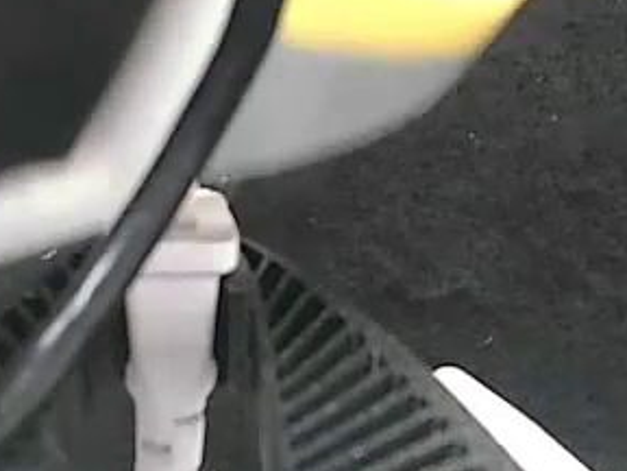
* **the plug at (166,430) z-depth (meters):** 0.13
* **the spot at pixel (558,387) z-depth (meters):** 0.19
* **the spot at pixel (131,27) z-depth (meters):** 0.08
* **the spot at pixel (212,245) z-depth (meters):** 0.11
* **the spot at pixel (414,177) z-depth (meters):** 0.20
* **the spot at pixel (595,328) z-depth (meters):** 0.20
